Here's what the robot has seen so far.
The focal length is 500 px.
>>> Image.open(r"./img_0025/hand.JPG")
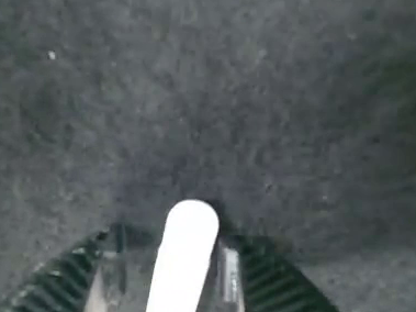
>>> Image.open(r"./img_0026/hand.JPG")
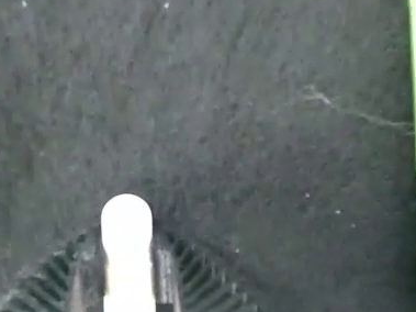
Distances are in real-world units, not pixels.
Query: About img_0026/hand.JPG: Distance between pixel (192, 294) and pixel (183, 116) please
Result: 4.0 centimetres
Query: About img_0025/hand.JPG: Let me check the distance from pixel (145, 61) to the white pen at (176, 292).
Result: 5.8 centimetres
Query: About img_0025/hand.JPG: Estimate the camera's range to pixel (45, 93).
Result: 8.7 centimetres
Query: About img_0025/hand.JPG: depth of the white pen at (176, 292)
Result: 11.6 centimetres
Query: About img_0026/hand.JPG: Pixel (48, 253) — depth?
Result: 12.0 centimetres
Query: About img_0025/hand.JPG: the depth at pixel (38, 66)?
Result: 8.4 centimetres
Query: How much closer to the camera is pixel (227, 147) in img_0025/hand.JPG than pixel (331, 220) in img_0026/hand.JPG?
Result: 2.9 centimetres
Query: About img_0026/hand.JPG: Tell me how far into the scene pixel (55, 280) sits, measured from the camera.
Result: 10.1 centimetres
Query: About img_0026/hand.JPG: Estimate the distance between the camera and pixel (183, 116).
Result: 11.5 centimetres
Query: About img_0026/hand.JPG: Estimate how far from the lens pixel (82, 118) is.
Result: 11.3 centimetres
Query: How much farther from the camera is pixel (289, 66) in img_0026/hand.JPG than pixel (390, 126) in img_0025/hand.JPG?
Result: 2.3 centimetres
